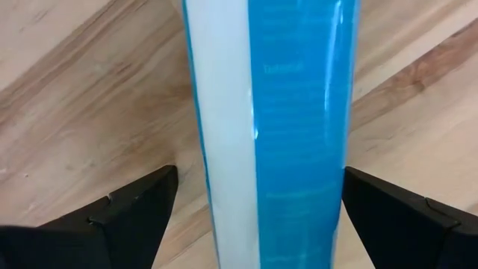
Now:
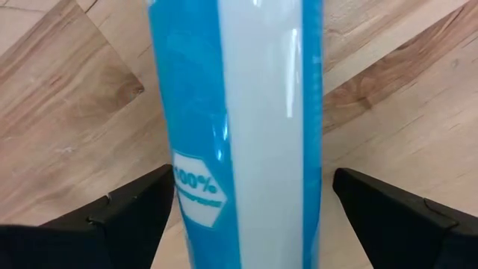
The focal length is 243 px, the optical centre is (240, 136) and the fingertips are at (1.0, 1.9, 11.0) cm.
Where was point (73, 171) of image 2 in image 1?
[139, 162]
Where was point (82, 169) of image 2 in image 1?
[149, 160]
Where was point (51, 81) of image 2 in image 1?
[118, 68]
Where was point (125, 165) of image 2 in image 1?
[195, 155]
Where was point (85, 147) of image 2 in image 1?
[153, 137]
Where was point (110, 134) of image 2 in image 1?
[182, 123]
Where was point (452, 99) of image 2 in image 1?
out of view
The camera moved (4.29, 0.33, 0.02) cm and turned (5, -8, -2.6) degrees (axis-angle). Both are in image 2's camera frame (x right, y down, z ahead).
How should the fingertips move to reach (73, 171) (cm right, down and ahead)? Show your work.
Same point in image 1: (139, 162)
Lens distortion: small
With the camera's turn undone = (139, 162) rotated by (-5, 8, 2.6) degrees = (174, 178)
Parallax in x = 174 - 73 = 101 px
Pixels from centre = 174 - 240 = -66 px
Depth = (focal length * move right - pixels from centre * move ahead) / parallax = (243 * 4.29 - (-66) * 0.02) / 101 = (1042.47 - (-1.32)) / 101 = 1043.79 / 101 = 10.3 cm
Right of the camera = (x - centre x) * depth / focal length = (73 - 240) * 10.3 / 243 = -7.1 cm
Down from the camera = (y - centre y) * depth / focal length = (171 - 136) * 10.3 / 243 = 1.5 cm
Offset = (right, down, depth) - fingertips = (-7.1, 1.5, 10.3) - (1.0, 1.9, 11.0) = (-8.1, -0.4, -0.7) cm
Would the fingertips close on that exact spot? no
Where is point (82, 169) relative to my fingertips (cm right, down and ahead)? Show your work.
Same point in image 1: (149, 160)
Lens distortion: small
With the camera's turn undone = (149, 160) rotated by (-5, 8, 2.6) degrees = (184, 177)
Parallax in x = 184 - 82 = 102 px
Pixels from centre = 184 - 240 = -56 px
Depth = (focal length * move right - pixels from centre * move ahead) / parallax = (243 * 4.29 - (-56) * 0.02) / 102 = (1042.47 - (-1.12)) / 102 = 1043.59 / 102 = 10.2 cm
Right of the camera = (x - centre x) * depth / focal length = (82 - 240) * 10.2 / 243 = -6.6 cm
Down from the camera = (y - centre y) * depth / focal length = (169 - 136) * 10.2 / 243 = 1.4 cm
Offset = (right, down, depth) - fingertips = (-6.6, 1.4, 10.2) - (1.0, 1.9, 11.0) = (-7.6, -0.5, -0.8) cm
Would the fingertips close on that exact spot? no
